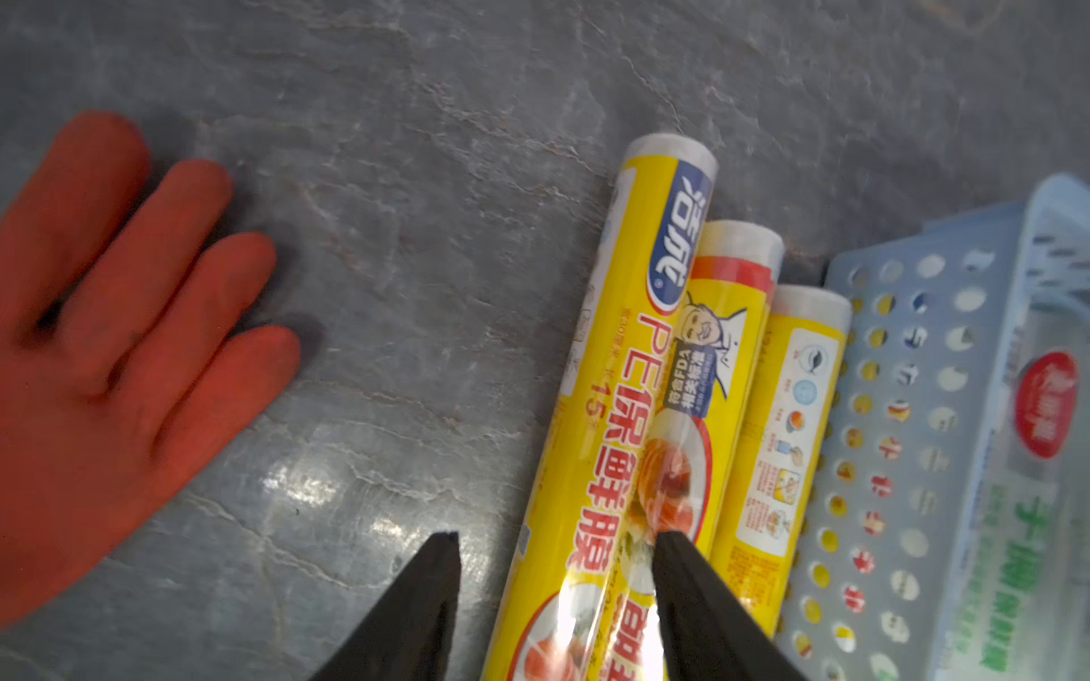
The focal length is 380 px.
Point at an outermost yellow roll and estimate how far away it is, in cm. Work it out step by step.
Position in the image: (619, 384)
Edges: (556, 401), (651, 426)
Size in the image = sqrt((651 - 556)^2 + (426 - 401)^2) = 98 px
Real size: about 3.7 cm
Depth = focal length * real size / size in the image = 380 * 3.7 / 98 = 14.3 cm
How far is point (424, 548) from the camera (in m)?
0.087
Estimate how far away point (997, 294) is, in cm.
13.8
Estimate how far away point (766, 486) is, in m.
0.161
